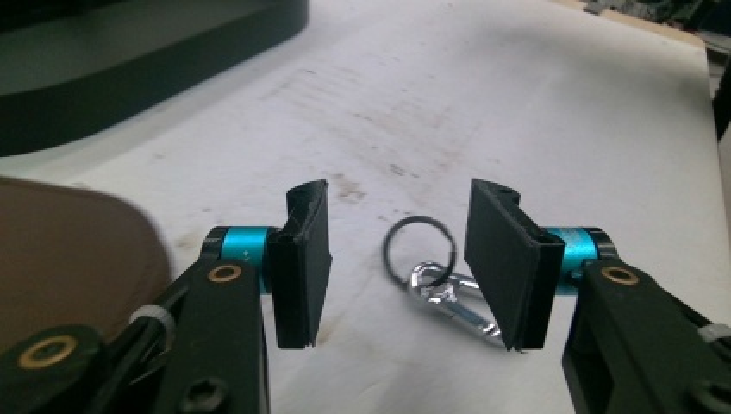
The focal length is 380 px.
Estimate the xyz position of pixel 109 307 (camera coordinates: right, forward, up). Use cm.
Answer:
(-7.3, 10.6, -2.9)

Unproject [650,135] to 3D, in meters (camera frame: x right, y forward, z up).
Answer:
(0.197, 0.256, 0.050)

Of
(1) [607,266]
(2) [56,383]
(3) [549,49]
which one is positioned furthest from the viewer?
(3) [549,49]

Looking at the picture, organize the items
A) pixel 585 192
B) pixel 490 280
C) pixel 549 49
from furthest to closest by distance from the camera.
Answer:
1. pixel 549 49
2. pixel 585 192
3. pixel 490 280

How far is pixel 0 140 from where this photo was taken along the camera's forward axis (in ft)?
0.557

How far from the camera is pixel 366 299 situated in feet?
0.482

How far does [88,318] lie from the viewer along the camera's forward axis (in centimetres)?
10.3

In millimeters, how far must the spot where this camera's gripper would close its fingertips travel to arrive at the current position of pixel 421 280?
48

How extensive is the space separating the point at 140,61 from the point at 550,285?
217 mm

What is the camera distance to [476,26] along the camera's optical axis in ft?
1.162

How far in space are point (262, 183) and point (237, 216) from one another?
2.3cm

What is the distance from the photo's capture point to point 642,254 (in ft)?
0.590

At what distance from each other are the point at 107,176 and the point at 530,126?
0.243m

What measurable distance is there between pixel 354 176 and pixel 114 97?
13.1 centimetres

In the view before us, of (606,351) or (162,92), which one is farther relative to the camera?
(162,92)

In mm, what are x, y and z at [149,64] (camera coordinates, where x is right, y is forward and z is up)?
(-117, 200, 77)

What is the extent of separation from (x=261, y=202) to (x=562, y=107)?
0.732 feet

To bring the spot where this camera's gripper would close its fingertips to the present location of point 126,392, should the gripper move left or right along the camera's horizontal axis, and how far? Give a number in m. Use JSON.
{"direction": "left", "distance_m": 0.046}

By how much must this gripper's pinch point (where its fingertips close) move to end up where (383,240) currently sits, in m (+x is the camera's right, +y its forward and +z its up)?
(-0.002, 0.054, -0.007)

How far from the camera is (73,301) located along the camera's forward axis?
10.5 centimetres

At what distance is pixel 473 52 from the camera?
0.313 metres

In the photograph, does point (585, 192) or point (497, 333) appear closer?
point (497, 333)

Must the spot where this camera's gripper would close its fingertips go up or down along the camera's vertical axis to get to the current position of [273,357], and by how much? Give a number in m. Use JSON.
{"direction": "down", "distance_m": 0.044}

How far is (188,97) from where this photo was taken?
224 mm

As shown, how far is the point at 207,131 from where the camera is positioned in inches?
8.04

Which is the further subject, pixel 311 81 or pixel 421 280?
pixel 311 81

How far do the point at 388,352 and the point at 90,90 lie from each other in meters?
0.185
